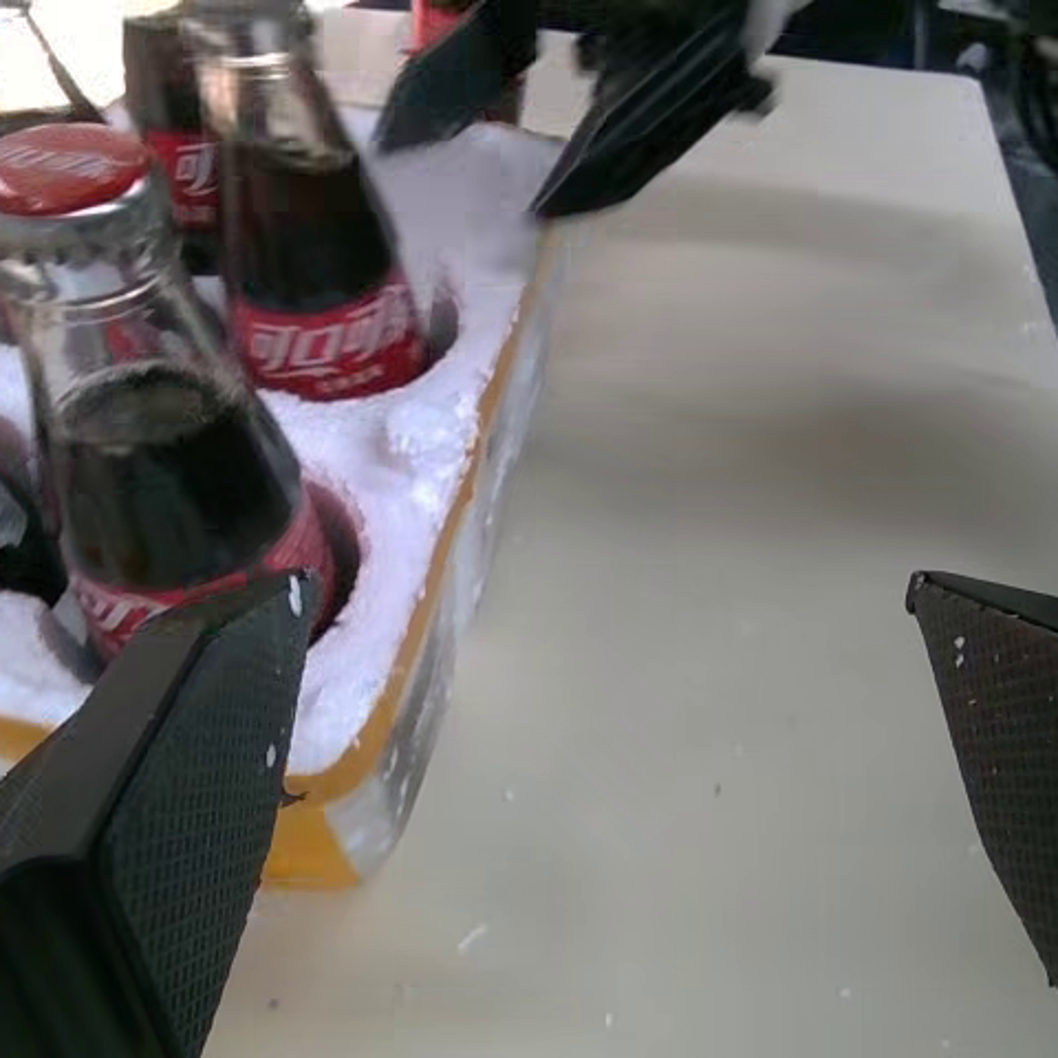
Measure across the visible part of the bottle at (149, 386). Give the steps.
Actual span ≈ 3.3 cm
Edge pixels: (37, 421), (235, 360)
Span in pixels = √((235 - 37)² + (421 - 360)²) = 207 px
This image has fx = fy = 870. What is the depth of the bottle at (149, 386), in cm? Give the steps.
Depth = focal length × actual span / span in pixels = 870 × 3.3 / 207 = 13.9 cm
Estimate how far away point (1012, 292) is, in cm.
42.0
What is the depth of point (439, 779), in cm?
25.1
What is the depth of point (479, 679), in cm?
27.1
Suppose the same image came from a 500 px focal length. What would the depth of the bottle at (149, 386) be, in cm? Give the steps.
Depth = focal length × actual span / span in pixels = 500 × 3.3 / 207 = 8.0 cm
